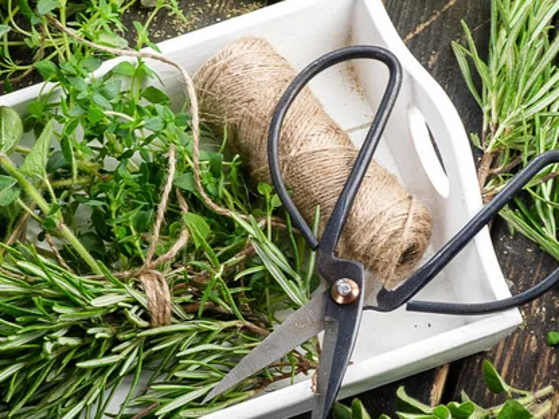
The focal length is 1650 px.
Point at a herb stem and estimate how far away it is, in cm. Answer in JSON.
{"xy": [38, 202], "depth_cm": 66.8}
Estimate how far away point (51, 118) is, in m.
0.701
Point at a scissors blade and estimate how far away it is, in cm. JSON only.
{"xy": [333, 361], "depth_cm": 66.1}
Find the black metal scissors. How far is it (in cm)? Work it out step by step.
Location: (352, 275)
Edge pixels: (211, 396), (558, 151)
Size in the image = √((558 − 211)² + (396 − 151)²) = 425 px
Real size ≈ 17.2 cm
Distance = focal length × real size / size in the image = 1650 × 17.2 / 425 = 66.8 cm
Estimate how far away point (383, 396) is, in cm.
74.5
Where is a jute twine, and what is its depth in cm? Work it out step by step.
Location: (312, 159)
Edge pixels: (212, 57), (417, 261)
Size in the image = √((417 − 212)² + (261 − 57)²) = 289 px
Real size ≈ 12.6 cm
Distance = focal length × real size / size in the image = 1650 × 12.6 / 289 = 71.9 cm
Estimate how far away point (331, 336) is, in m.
0.668
